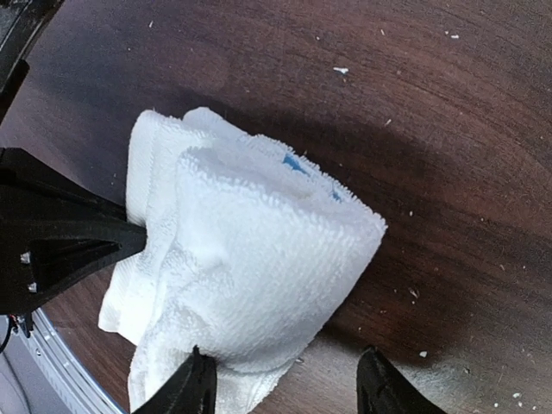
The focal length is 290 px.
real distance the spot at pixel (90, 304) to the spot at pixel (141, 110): 5.9 in
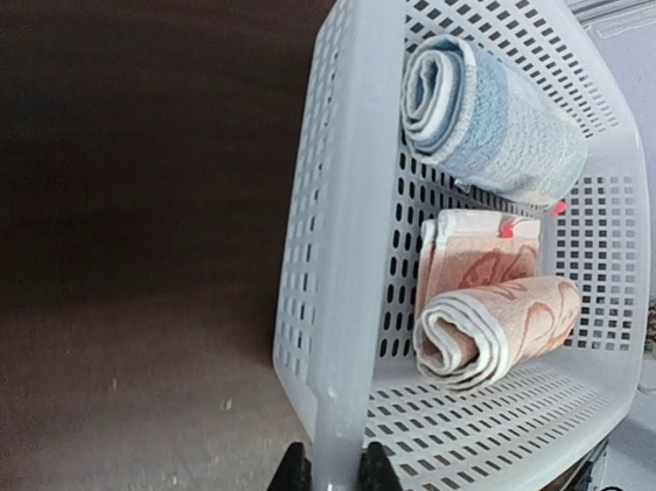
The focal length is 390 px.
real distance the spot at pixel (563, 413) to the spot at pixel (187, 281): 9.0 in
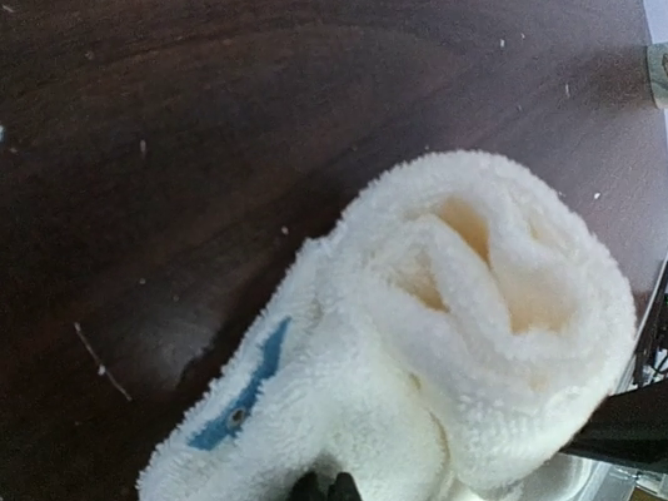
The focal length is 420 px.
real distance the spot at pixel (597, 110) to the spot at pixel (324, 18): 8.1 in
